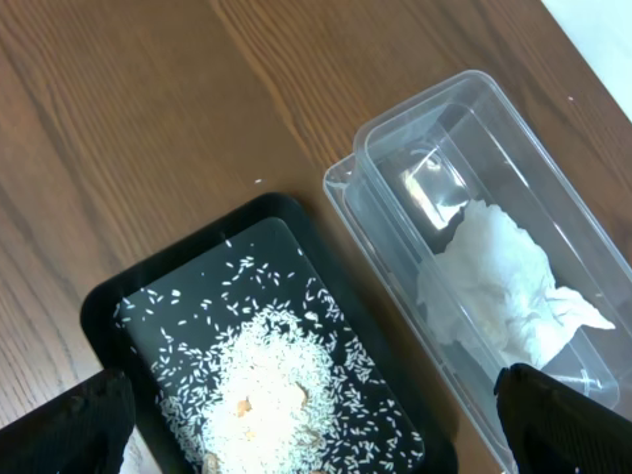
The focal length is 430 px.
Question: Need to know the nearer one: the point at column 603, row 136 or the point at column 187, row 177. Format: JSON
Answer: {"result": "point at column 187, row 177"}

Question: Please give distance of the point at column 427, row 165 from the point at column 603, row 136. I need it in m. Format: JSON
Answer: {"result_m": 0.229}

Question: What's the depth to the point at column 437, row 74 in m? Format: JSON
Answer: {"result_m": 0.464}

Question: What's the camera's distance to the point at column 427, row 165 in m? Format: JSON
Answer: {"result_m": 0.421}

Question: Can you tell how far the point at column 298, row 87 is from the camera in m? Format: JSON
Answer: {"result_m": 0.430}

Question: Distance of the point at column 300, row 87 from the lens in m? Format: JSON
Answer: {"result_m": 0.431}

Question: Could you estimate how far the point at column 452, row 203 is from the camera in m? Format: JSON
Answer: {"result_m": 0.416}

